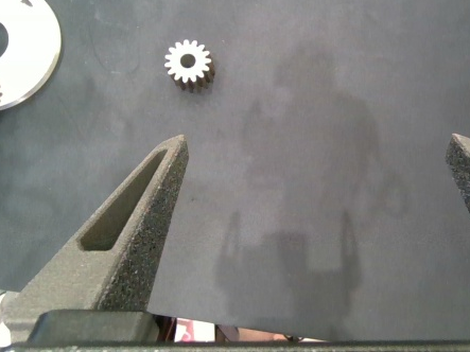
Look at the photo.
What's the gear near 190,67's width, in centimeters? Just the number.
4.0

